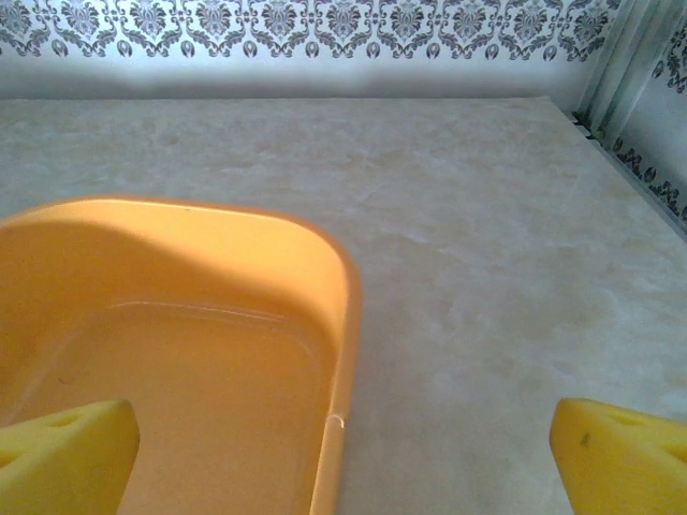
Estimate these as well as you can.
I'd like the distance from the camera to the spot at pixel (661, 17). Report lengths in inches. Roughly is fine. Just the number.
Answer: 15
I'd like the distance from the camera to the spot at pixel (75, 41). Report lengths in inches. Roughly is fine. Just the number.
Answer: 15
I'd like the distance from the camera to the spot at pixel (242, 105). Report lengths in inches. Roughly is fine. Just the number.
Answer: 16
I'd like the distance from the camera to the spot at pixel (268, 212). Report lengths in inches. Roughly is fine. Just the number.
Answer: 8
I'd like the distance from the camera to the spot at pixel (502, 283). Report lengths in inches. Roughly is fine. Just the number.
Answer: 10
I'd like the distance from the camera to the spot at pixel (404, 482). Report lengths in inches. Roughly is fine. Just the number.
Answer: 7
